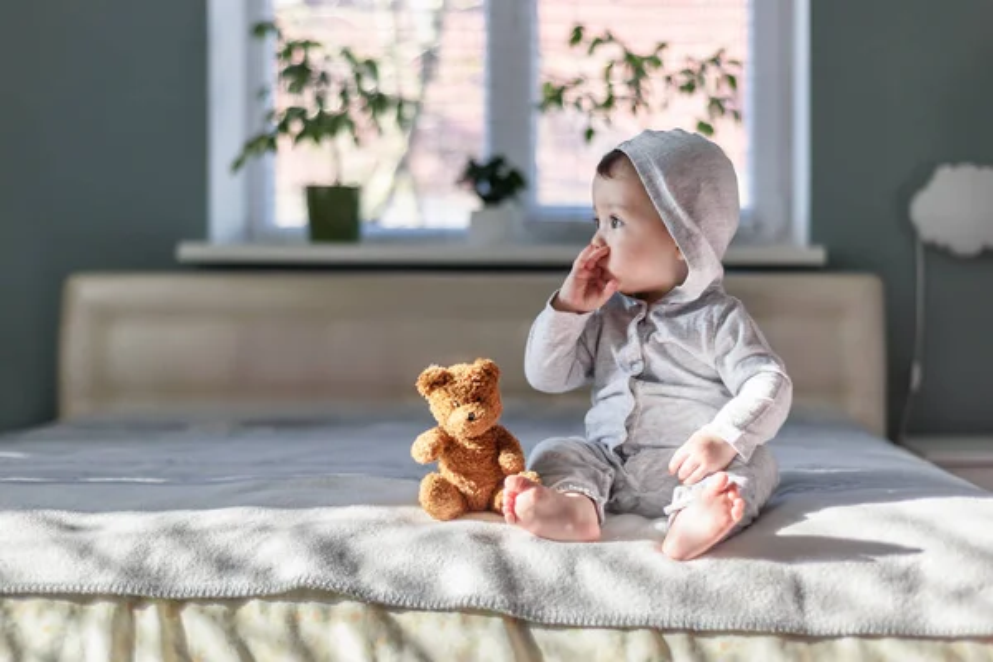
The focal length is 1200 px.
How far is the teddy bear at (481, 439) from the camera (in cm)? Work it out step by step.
Opposite edges: (478, 358), (477, 512)
Actual size ≈ 19.5 cm
Size in pixels = sqrt((478 - 477)^2 + (512 - 358)^2) = 154 px
Depth = focal length * actual size / size in pixels = 1200 * 19.5 / 154 = 151.9 cm
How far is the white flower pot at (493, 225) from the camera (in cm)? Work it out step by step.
Opposite edges: (468, 228), (524, 228)
Actual size ≈ 13.6 cm
Size in pixels = 524 - 468 = 56 px
Depth = focal length * actual size / size in pixels = 1200 * 13.6 / 56 = 291.4 cm
